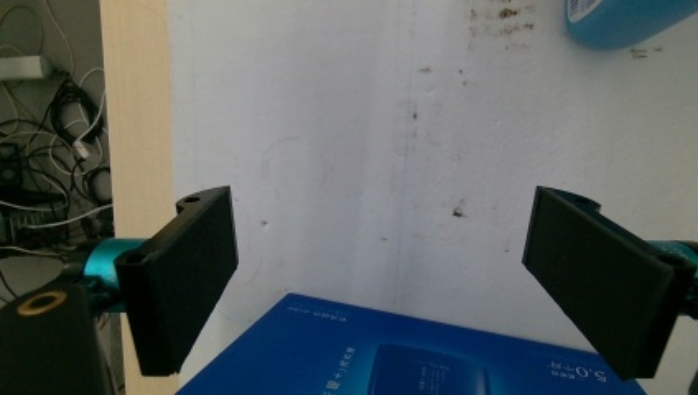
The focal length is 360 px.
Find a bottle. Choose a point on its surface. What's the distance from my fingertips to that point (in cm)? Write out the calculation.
Where the fingertips would meet: at (381, 217), depth ≈ 11.2 cm
Bottle: at (626, 20), depth ≈ 16.6 cm
Forward = object depth − fingertip depth = 16.6 − 11.2 = 5.4 cm
Right of the fingertips ≈ 12.1 cm
Down from the fingertips ≈ -9.0 cm
Straight-line distance = √(forward² + right² + down²) = √(5.4² + 12.1² + (-9.0)²) = 16.0 cm
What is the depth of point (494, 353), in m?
0.232
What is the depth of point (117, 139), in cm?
34.3
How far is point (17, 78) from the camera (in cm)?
100.8
